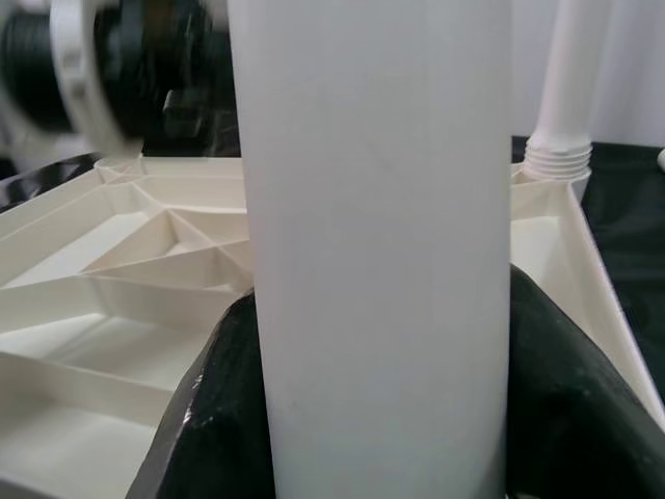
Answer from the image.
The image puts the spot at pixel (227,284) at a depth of 29.9 centimetres.
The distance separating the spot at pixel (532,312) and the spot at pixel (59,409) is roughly 23.8 centimetres.
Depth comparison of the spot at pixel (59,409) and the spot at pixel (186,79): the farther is the spot at pixel (59,409).
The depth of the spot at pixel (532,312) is 6.4 centimetres.
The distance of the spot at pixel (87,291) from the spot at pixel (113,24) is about 20.3 centimetres.
